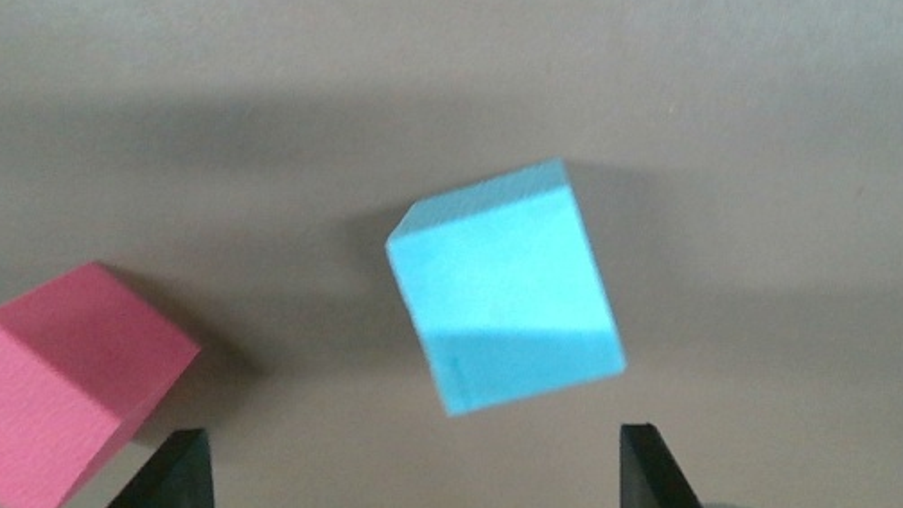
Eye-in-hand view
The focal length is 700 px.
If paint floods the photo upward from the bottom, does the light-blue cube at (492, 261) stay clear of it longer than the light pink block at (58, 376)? Yes.
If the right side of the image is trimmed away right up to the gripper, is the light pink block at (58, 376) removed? No.
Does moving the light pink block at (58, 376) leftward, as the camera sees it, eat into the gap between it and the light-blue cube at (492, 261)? No.
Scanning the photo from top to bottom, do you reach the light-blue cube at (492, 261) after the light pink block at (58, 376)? No.
